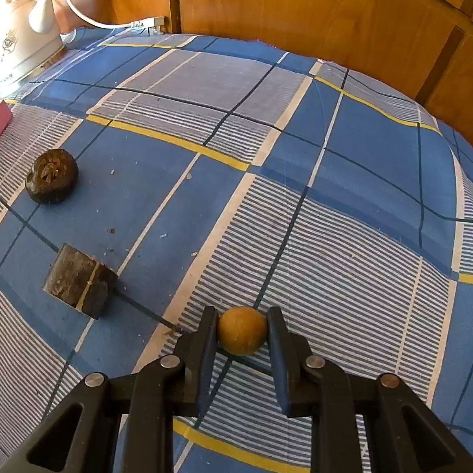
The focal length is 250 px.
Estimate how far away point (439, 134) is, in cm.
18.4
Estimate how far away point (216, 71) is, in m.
0.21
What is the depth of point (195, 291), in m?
0.13
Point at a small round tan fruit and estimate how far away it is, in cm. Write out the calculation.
Location: (241, 325)
Edge pixels: (242, 306), (242, 355)
Span in the image = 355 - 306 = 49 px
Actual span ~ 2.2 cm
Distance from the camera = focal length * actual span / span in the image = 250 * 2.2 / 49 = 11.2 cm
